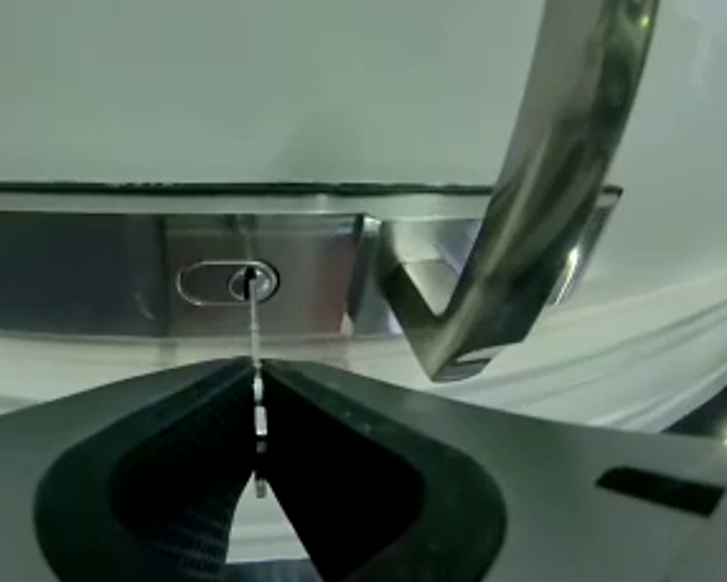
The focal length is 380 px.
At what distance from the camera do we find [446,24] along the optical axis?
0.364 feet

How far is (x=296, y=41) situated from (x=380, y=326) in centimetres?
12.1

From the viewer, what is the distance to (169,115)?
9.8cm

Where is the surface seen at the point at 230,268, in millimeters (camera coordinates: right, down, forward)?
(-48, -7, 136)

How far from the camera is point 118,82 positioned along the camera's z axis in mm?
85

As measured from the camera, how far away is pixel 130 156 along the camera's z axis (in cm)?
10.2

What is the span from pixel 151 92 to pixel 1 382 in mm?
152

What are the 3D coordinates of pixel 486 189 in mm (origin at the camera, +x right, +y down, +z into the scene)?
(52, -40, 161)

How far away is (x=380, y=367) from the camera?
0.18 metres

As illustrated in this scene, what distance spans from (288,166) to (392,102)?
0.139ft

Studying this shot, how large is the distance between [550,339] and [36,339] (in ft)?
0.90

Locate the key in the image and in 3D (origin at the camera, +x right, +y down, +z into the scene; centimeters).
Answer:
(255,331), at (-4.3, 1.8, 15.7)

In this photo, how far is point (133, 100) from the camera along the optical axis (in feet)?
0.30

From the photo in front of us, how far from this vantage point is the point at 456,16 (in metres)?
0.11

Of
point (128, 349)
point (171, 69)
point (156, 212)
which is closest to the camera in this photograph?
point (171, 69)

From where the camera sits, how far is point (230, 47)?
92 mm

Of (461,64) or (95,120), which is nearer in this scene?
(95,120)
